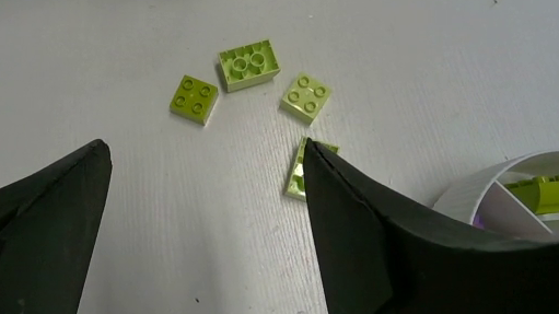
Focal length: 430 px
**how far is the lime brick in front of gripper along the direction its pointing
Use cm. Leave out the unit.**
5.2

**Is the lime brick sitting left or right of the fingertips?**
right

